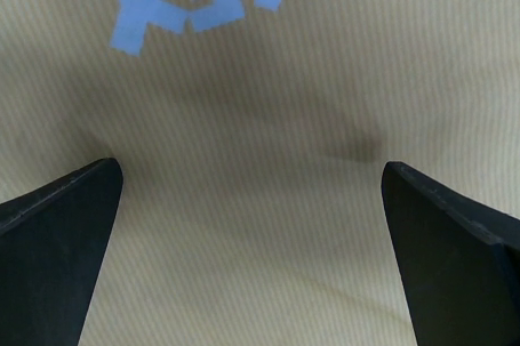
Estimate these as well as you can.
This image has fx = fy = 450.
<question>Does the TCP fall short of the cloth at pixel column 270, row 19 after 55 mm along its heading?</question>
<answer>no</answer>
<question>Is the cloth on the gripper's line, within 30 mm?</question>
<answer>no</answer>
